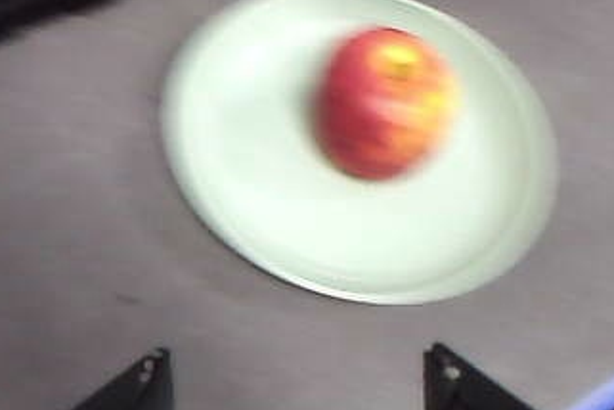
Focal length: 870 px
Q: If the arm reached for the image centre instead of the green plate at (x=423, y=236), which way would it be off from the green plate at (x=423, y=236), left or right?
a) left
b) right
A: a
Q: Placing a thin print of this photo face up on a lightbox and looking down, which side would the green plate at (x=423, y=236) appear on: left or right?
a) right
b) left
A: a
